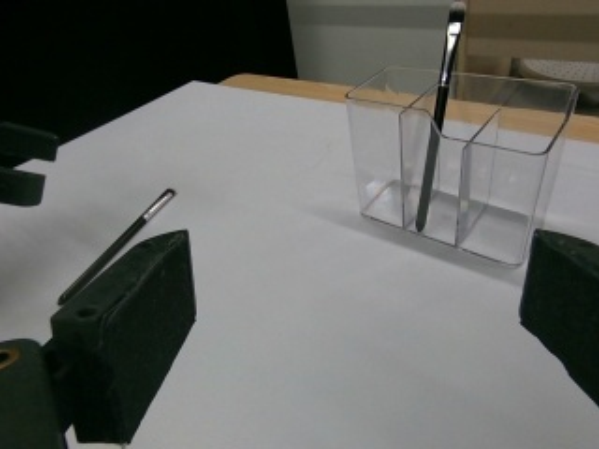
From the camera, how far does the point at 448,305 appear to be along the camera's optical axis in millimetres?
244

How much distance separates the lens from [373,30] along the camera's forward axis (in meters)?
1.512

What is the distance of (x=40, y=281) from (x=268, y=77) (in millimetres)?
498

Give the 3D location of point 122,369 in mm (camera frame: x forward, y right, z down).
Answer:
(68, -29, 24)

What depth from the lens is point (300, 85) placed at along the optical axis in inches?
25.59

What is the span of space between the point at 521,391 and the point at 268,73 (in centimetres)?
163.6

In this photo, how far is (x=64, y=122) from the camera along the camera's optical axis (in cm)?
126.8

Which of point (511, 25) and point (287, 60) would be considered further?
point (287, 60)

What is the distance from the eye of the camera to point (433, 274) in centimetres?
26.6

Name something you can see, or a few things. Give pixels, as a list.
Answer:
- clear organizer [489,188]

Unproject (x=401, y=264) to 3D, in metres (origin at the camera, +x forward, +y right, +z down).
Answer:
(0.279, 0.071, 0.028)

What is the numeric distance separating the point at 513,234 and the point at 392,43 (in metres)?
1.441

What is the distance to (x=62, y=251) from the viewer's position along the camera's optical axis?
1.205 ft

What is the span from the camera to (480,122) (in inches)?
10.80

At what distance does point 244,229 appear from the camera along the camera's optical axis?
344mm

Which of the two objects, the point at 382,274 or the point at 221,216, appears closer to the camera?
the point at 382,274

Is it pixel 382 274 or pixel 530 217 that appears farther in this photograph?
pixel 382 274

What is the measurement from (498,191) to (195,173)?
0.308 metres
